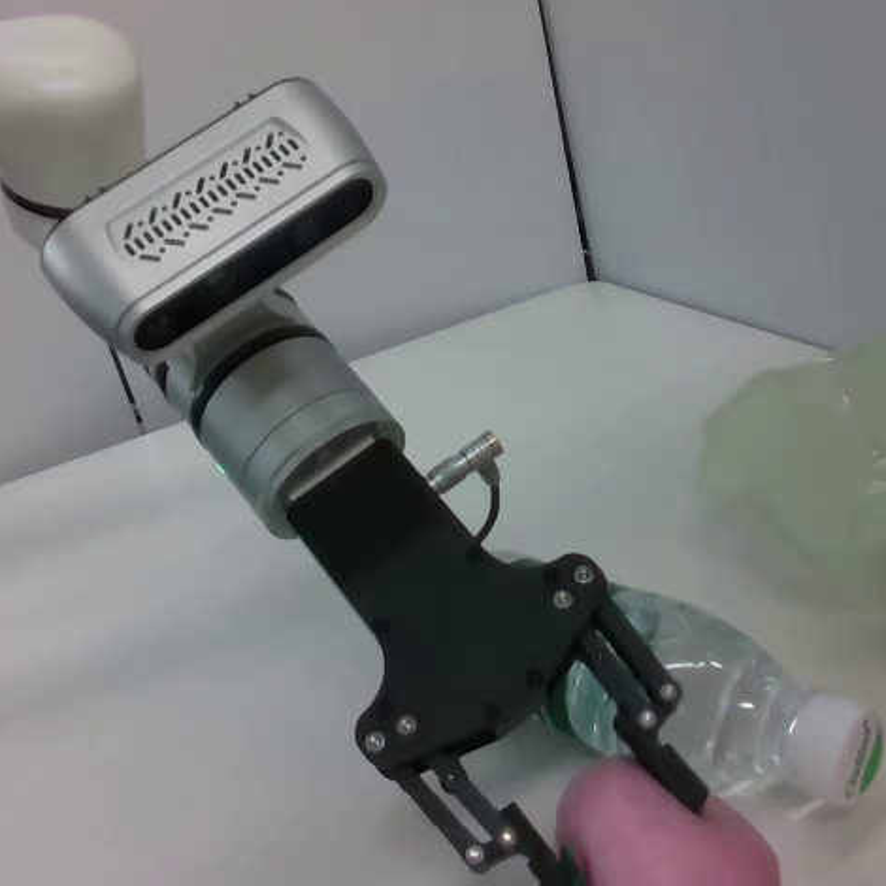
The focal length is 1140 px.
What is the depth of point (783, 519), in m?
0.544
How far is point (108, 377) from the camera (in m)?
0.913
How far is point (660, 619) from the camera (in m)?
0.408
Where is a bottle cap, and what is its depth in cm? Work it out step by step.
Pixel: (836, 739)
Edges: (815, 796), (853, 702)
Size in the image = √((853 - 815)² + (796 - 702)²) = 101 px
True size ≈ 3.2 cm
Depth = focal length · true size / size in the image = 1140 · 3.2 / 101 = 36.1 cm
